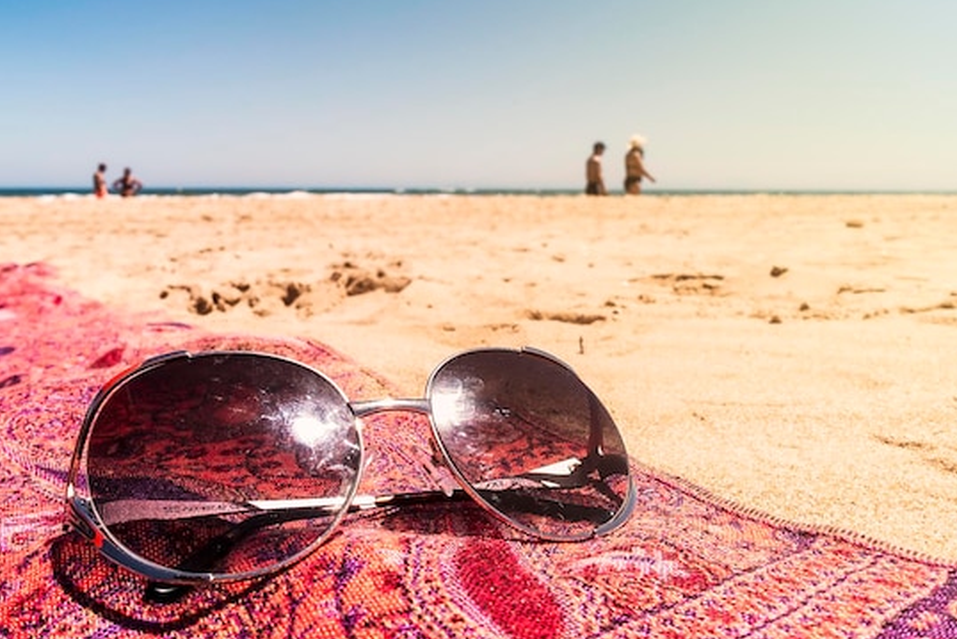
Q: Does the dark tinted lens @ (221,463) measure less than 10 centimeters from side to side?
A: yes
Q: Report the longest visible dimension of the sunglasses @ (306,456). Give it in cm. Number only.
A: 14.1
